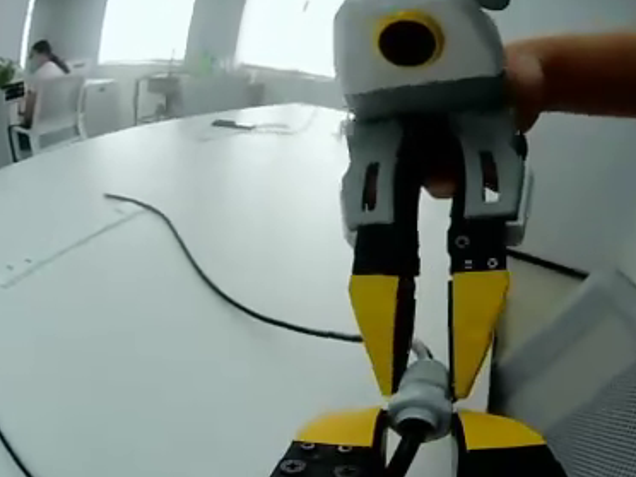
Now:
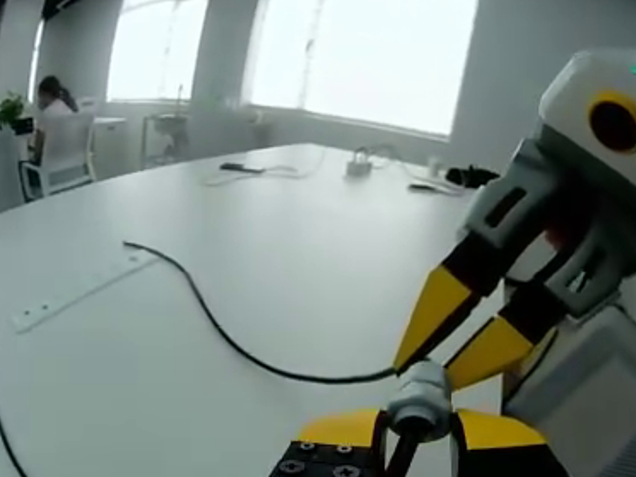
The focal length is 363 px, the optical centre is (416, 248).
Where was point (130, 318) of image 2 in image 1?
[116, 271]
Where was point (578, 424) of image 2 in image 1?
[572, 385]
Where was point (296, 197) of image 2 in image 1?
[288, 153]
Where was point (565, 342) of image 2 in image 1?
[557, 303]
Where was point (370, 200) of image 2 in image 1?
hidden
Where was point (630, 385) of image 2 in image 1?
[627, 346]
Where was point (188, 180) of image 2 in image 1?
[179, 135]
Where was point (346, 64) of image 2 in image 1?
hidden
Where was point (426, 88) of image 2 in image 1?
hidden
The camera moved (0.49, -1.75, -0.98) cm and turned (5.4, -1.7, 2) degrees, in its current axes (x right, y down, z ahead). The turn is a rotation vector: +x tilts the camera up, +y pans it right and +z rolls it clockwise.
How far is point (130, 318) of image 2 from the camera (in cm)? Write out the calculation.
Match in image 1: (116, 271)
Lens distortion: too large to triangulate
Depth by eye ~ 36.0 cm
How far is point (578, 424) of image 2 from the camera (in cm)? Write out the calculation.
Match in image 1: (572, 385)
Lens distortion: too large to triangulate
Depth by eye ~ 28.8 cm
